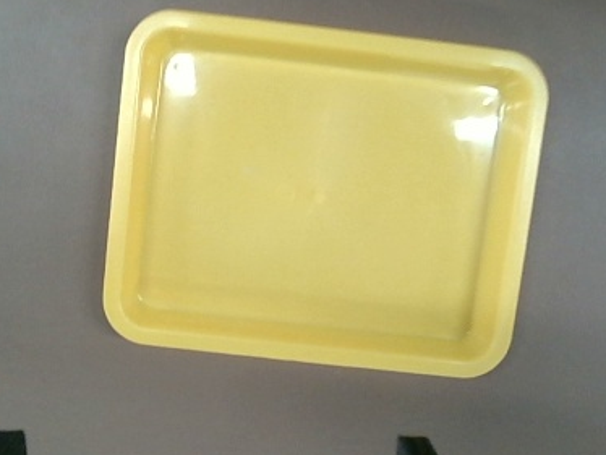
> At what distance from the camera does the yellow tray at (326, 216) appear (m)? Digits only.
0.529
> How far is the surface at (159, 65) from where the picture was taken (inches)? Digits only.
19.7
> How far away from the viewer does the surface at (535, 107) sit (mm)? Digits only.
511
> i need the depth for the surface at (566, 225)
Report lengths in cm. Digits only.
54.7
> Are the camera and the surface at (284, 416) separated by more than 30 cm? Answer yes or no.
Yes
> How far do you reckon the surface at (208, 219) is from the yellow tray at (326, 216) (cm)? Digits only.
9.9
